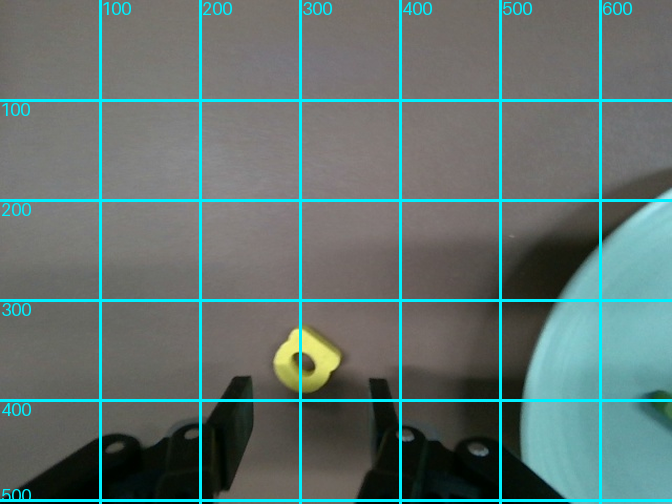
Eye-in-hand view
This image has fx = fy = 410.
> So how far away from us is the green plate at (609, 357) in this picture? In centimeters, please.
Depth: 15.5 centimeters.
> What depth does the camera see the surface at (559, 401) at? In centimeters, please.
Somewhere near 15.3 centimeters.
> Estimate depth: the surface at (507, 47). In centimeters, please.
Maybe 15.9 centimeters.
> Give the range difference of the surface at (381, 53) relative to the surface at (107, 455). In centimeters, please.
By about 6.1 centimeters.
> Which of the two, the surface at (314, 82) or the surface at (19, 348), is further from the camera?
My answer is the surface at (19, 348).
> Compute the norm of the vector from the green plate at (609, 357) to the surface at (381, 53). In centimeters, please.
approx 15.0 centimeters
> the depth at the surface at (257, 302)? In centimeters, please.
It's roughly 18.3 centimeters from the lens.
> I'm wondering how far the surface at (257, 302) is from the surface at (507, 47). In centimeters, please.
Somewhere around 14.8 centimeters.
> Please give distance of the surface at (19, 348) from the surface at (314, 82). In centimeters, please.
The distance is about 19.5 centimeters.
